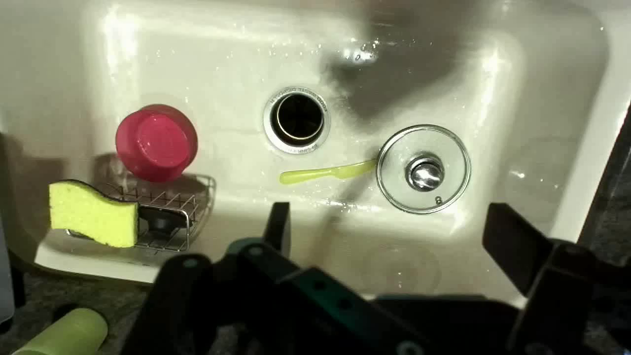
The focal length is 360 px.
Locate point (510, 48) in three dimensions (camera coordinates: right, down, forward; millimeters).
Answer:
(272, -185, 513)

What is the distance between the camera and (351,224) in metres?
0.636

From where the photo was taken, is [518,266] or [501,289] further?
[501,289]

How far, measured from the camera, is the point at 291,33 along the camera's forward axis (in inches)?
21.80

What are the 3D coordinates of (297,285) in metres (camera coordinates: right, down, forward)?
(-0.005, 0.027, 0.091)

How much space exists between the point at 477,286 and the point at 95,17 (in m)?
0.685

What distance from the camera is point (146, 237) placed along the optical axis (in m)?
0.529

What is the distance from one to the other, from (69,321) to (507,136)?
2.125 ft

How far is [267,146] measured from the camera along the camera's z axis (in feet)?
2.034

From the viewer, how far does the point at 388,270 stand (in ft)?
1.862

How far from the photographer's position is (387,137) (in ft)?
1.953

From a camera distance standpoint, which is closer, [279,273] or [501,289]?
[279,273]

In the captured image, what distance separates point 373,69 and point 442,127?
5.65 inches

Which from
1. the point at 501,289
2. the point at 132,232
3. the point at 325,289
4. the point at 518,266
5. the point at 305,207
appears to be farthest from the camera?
the point at 305,207

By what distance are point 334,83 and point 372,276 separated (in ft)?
1.005

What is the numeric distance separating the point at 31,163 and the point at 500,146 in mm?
665

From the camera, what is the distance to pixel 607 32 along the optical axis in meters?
0.376

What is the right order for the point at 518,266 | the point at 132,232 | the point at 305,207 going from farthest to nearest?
the point at 305,207
the point at 132,232
the point at 518,266

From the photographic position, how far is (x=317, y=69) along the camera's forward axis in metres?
0.570

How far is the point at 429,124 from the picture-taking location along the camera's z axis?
580 mm

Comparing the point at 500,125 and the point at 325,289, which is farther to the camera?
the point at 500,125

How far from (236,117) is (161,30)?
0.171 meters

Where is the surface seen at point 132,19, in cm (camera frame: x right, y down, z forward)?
(-28.6, -24.5, 55.8)
